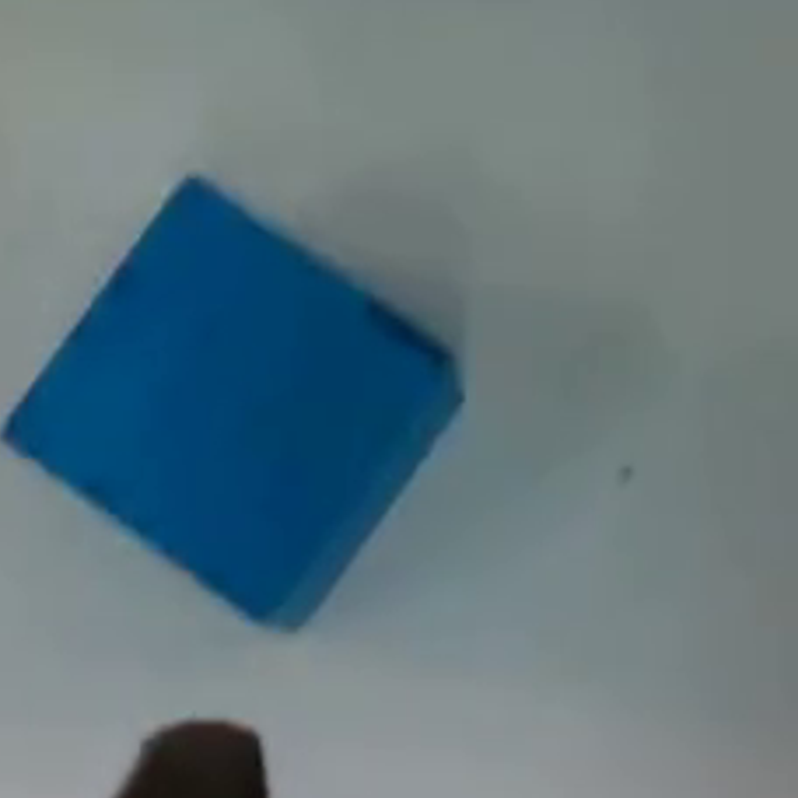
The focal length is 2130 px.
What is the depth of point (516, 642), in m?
0.350
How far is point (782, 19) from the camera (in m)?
0.368
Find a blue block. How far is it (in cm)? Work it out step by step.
Location: (236, 400)
Edge pixels: (145, 537), (335, 272)
Apparent size = √((335 - 145)² + (537 - 272)²) = 326 px
Physical size ≈ 4.9 cm
Distance from the camera = focal length × physical size / apparent size = 2130 × 4.9 / 326 = 32.0 cm
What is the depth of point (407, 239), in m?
0.366
